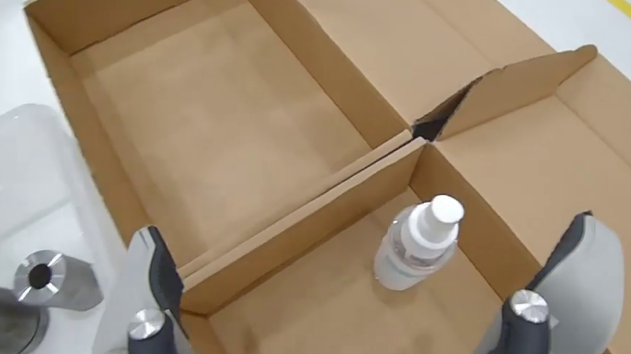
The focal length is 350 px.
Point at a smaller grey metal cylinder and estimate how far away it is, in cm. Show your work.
Location: (48, 277)
Endpoints: (56, 307), (61, 252)
Size in pixels = sqrt((61 - 56)^2 + (307 - 252)^2) = 55 px
Physical size: about 3.9 cm
Distance from the camera = focal length * physical size / size in pixels = 350 * 3.9 / 55 = 24.8 cm
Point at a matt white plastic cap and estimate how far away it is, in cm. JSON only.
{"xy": [443, 214], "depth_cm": 15.8}
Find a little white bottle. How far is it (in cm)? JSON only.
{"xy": [420, 240], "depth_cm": 17.9}
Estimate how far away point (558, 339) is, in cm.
8.4
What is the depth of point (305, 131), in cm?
33.2
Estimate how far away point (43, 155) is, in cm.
25.8
